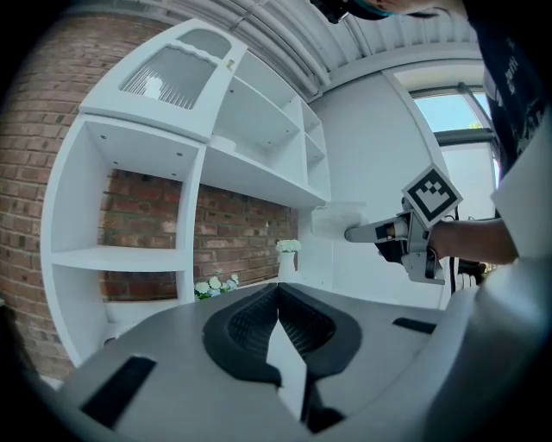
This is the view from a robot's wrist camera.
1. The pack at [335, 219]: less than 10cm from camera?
No.
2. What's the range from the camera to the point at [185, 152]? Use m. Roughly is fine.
0.23m.
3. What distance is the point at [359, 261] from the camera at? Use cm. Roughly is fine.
83cm.
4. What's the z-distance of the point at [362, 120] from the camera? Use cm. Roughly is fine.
84cm.
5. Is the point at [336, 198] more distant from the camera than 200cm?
No.
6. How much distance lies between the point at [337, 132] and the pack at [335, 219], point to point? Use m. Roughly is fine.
1.21m.
